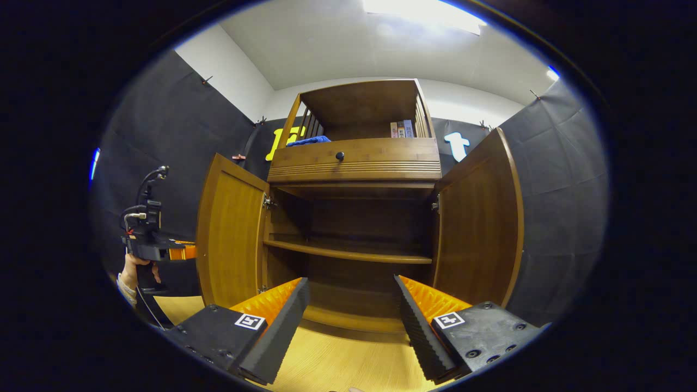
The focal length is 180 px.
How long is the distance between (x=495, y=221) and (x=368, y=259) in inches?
12.95

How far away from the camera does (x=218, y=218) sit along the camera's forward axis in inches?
14.07

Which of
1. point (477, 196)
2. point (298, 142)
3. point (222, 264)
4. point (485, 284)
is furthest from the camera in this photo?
point (298, 142)

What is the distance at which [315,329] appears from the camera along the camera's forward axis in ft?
1.362

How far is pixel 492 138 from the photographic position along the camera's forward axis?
6.26 inches

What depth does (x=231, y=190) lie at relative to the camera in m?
0.405

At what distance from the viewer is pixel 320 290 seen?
28.11 inches

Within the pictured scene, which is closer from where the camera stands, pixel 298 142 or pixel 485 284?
pixel 485 284

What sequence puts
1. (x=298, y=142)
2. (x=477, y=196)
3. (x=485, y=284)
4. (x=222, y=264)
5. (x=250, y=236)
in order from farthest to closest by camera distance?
(x=298, y=142) > (x=250, y=236) > (x=222, y=264) > (x=477, y=196) > (x=485, y=284)

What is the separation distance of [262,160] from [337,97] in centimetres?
71.7

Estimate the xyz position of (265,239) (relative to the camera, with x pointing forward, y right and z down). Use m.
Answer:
(0.538, -0.290, 0.153)

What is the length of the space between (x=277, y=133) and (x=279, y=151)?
74.3 centimetres

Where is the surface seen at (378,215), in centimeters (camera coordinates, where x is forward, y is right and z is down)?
(79.4, 13.1, 8.2)

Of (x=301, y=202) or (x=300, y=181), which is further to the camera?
(x=301, y=202)

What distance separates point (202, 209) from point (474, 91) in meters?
2.912

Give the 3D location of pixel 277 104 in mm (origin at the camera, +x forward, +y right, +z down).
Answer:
(1948, -1002, -1519)

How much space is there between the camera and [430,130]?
0.474m

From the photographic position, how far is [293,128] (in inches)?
45.23

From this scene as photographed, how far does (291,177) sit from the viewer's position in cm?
54.1

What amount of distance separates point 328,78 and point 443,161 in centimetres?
212.1

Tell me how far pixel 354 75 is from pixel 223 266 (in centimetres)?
265.5

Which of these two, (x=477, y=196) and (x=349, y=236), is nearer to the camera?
(x=477, y=196)

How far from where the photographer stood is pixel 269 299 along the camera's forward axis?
9.7 cm
